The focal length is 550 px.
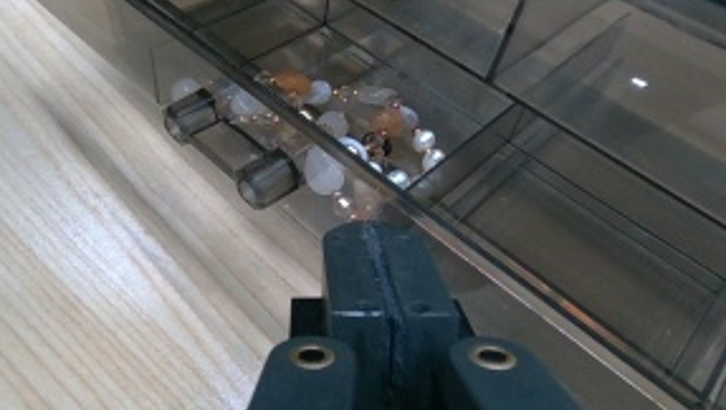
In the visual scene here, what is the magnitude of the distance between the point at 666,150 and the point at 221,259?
0.118 metres

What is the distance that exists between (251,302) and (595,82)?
4.10 inches

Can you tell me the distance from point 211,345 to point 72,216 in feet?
0.209

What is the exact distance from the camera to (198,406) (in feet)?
0.442

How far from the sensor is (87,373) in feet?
0.444

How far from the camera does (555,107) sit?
10.9 centimetres

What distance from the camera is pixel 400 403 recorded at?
0.072m

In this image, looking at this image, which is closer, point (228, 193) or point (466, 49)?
point (466, 49)

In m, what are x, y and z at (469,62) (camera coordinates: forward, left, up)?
(0.116, -0.021, 0.029)

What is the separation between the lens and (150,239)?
0.540ft

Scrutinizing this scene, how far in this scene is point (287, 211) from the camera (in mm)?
179

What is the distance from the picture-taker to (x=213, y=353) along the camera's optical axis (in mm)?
145

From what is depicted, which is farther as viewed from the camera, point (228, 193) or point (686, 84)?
point (228, 193)

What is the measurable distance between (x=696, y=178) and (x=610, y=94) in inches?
0.79

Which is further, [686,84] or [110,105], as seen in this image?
[110,105]

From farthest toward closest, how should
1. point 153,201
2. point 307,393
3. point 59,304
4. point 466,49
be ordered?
1. point 153,201
2. point 59,304
3. point 466,49
4. point 307,393

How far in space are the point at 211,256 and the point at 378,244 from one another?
0.303 ft

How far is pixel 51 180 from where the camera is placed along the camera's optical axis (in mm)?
173

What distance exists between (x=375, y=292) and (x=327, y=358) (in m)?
0.012

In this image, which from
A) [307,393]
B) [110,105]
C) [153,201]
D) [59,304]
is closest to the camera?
[307,393]

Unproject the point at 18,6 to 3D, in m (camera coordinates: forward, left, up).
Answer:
(0.230, 0.149, 0.086)

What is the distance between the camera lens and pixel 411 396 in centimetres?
7.2

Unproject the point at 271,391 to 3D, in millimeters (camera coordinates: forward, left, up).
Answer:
(61, 10, -21)
